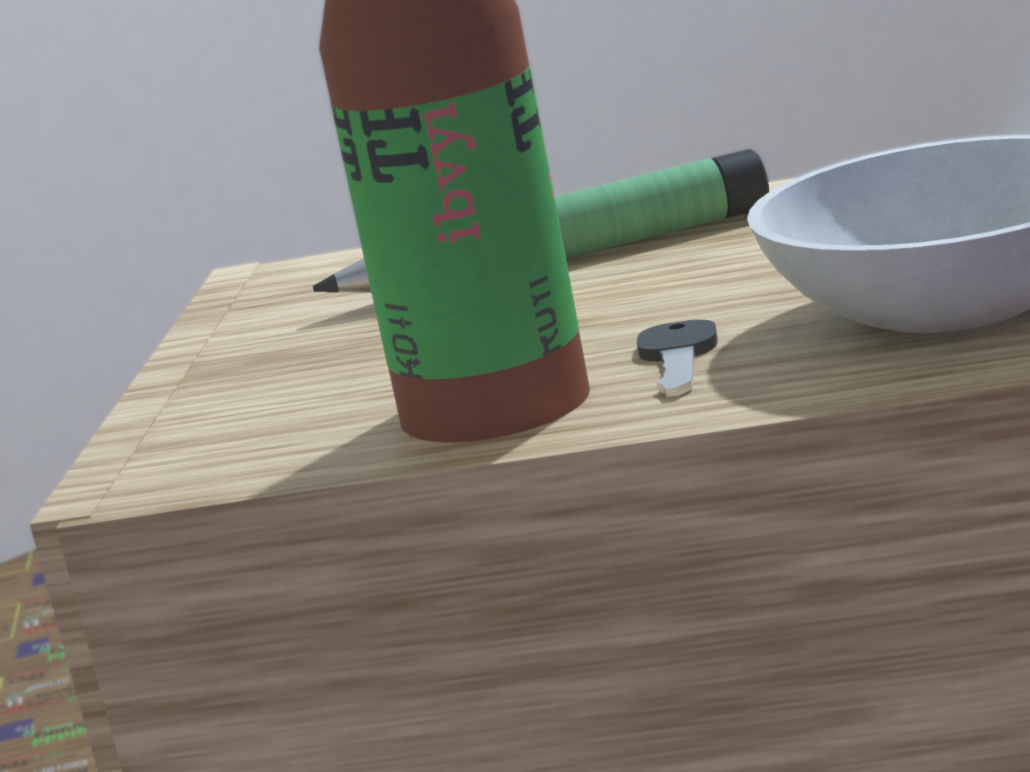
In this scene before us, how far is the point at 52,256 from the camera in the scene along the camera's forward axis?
3925 mm

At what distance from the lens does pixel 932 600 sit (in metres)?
0.481

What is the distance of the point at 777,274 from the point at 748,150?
0.067m

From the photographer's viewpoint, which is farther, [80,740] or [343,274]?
[80,740]

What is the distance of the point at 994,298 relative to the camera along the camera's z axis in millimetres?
484

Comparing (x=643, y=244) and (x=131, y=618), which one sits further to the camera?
(x=643, y=244)

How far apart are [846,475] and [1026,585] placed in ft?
0.149

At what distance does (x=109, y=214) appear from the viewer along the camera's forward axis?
13.046ft

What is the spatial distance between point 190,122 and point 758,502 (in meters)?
3.655

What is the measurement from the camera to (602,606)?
0.488 metres

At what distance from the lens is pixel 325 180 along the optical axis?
166.42 inches

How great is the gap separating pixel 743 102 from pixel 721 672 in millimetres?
4391

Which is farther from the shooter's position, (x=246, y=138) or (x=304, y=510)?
(x=246, y=138)

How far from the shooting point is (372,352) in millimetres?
571

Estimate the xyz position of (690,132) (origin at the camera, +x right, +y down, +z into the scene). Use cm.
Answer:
(36.7, -53.0, 473.4)

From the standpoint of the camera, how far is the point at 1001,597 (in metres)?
0.479

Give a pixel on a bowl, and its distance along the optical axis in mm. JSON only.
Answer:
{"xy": [908, 213], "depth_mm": 549}

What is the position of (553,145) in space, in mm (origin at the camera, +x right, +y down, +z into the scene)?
(76, -481, 4527)
